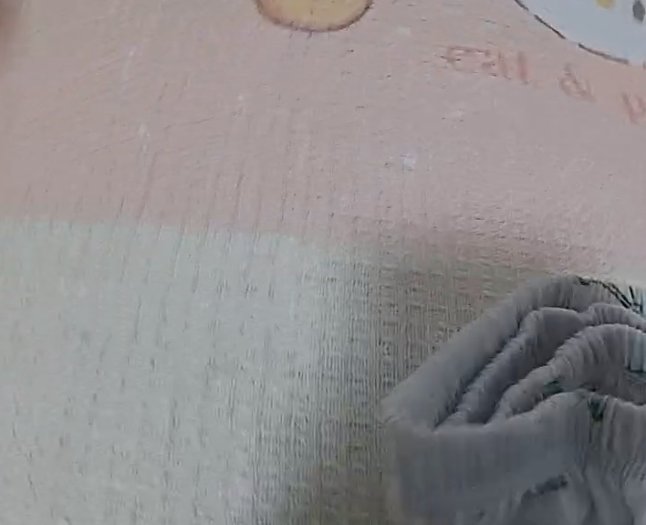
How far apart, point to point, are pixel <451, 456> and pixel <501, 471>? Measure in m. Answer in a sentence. They're about 0.011 m apart.
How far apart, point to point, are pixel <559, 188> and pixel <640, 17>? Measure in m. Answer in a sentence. They're about 0.185 m apart.
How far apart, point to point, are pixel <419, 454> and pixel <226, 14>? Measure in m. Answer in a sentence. They're about 0.272 m apart.
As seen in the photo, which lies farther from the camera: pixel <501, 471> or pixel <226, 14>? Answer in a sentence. That's pixel <226, 14>.
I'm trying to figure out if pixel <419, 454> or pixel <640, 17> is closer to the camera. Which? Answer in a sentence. The nearer one is pixel <419, 454>.
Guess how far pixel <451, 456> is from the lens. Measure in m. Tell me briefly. Approximately 0.110 m.
